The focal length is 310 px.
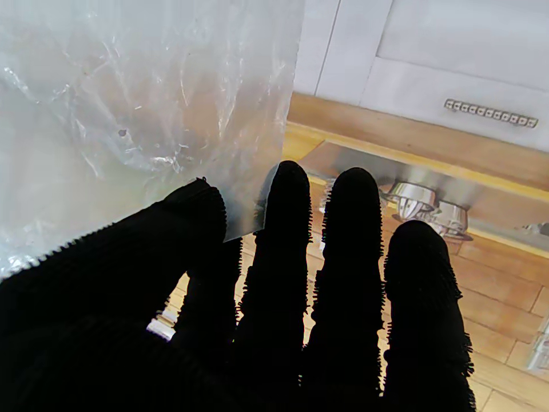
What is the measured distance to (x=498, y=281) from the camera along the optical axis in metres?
0.315

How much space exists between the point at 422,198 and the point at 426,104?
94 millimetres

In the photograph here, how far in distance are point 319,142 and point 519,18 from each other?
0.201 meters

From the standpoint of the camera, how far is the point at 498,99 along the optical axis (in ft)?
0.985

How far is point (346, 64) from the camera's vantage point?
0.335m

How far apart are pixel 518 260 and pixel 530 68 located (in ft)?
0.579

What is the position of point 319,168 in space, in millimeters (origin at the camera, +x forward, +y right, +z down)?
(357, 50, -42)

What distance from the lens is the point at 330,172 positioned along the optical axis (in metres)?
0.352

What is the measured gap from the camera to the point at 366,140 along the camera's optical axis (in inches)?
13.40

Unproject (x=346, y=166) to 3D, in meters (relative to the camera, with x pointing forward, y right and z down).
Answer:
(0.347, 0.078, -0.042)

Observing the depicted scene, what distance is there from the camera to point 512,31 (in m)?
0.285

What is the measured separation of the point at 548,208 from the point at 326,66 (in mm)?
254

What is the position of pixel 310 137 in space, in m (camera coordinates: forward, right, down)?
(0.358, 0.040, -0.077)

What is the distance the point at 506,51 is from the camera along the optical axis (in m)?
0.290

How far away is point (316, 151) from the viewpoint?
357 mm

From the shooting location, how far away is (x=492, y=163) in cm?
30.9

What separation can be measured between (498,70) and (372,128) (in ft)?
0.389

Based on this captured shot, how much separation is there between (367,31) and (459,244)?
23.4cm
